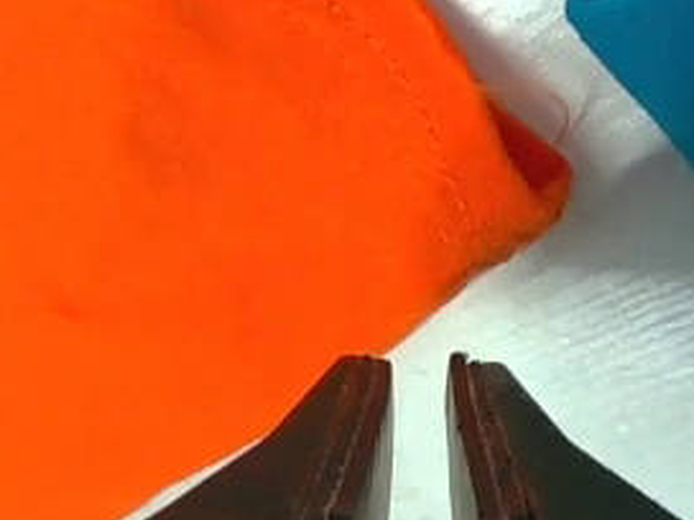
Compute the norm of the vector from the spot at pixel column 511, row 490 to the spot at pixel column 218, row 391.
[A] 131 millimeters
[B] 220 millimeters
[A]
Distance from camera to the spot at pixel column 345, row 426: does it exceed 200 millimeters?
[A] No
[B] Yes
[A]
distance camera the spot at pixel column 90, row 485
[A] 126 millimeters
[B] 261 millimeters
[B]
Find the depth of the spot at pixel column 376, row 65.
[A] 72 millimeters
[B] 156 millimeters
[B]
